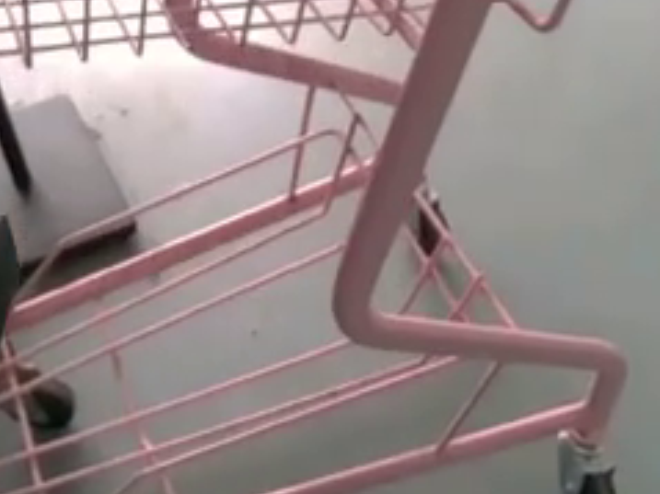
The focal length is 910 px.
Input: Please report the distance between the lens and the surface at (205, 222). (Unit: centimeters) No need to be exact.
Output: Close to 121cm.
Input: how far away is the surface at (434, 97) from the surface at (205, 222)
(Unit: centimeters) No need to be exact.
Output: They're about 78cm apart.
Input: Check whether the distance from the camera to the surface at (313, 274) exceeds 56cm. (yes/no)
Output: yes
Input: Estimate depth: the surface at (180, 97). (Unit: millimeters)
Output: Approximately 1371mm.
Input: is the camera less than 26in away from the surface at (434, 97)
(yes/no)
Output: yes
